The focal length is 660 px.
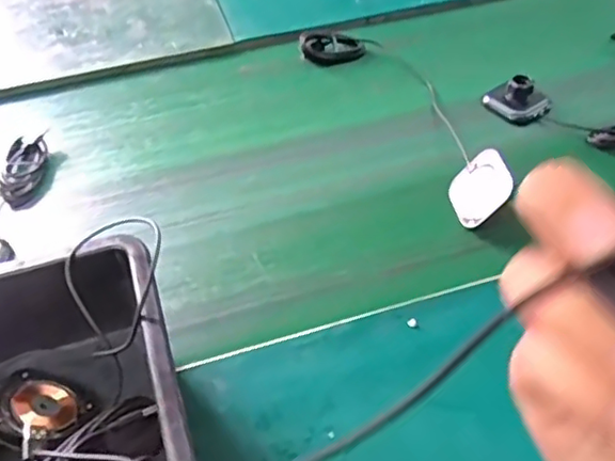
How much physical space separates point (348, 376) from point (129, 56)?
0.48m

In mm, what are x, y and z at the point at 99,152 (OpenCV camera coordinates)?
(-207, -78, 656)

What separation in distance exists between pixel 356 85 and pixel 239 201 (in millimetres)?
206

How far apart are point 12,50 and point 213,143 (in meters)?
0.30

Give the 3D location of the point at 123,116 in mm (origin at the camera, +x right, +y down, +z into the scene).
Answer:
(-194, -120, 693)

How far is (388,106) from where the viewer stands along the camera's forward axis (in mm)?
704

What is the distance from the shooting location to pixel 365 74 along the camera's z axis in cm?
75.2

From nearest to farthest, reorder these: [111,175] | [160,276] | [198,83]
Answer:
[160,276] < [111,175] < [198,83]

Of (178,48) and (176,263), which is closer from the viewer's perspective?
(176,263)

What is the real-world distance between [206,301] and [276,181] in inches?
6.15

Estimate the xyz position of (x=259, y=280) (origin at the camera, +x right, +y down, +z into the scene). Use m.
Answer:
(-0.040, 0.042, 0.552)

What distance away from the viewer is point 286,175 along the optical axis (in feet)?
2.12

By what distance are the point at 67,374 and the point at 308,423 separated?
0.18 metres

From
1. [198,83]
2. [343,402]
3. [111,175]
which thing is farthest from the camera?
[198,83]

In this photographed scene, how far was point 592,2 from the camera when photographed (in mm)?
773

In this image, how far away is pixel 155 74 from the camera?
2.439ft

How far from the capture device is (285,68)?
2.465 ft

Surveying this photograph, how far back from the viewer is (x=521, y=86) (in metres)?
0.69

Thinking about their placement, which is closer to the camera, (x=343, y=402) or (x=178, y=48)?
(x=343, y=402)

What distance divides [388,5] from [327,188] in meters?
0.33

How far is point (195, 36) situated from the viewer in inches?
30.67

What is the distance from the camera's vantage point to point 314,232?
0.59 m

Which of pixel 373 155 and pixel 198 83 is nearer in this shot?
pixel 373 155
